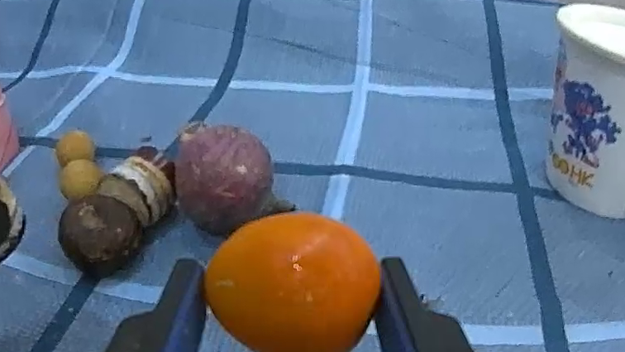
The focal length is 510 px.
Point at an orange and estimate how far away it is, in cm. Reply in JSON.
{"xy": [293, 286], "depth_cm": 9.8}
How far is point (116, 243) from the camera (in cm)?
21.5
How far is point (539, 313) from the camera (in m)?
0.187
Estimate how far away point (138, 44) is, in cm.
43.0
